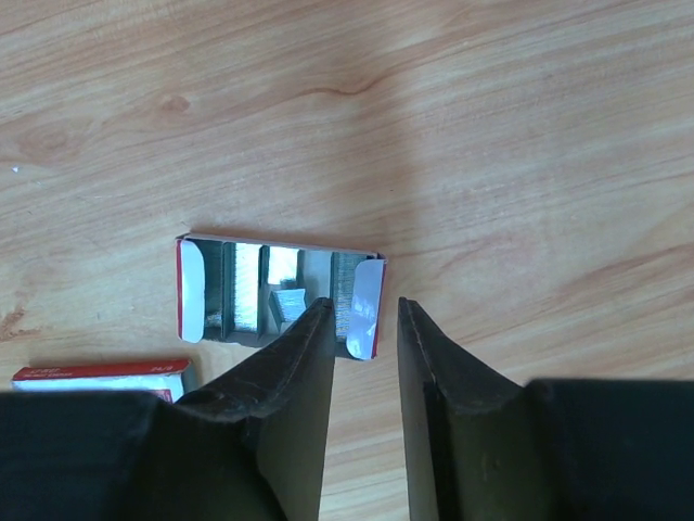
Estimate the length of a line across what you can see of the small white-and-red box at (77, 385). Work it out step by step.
True span ≈ 6.9 cm
Endpoints: (14, 389), (194, 379)
Apparent span = √((194 − 14)² + (389 − 379)²) = 180 px
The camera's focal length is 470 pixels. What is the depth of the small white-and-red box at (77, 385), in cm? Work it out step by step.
Distance from the camera = focal length × true span ÷ apparent span = 470 × 6.9 ÷ 180 = 18.0 cm
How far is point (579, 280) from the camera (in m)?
0.17
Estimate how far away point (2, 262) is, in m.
0.17
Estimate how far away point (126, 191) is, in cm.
16.3
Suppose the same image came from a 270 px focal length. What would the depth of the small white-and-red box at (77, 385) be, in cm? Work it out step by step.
Distance from the camera = focal length × true span ÷ apparent span = 270 × 6.9 ÷ 180 = 10.3 cm
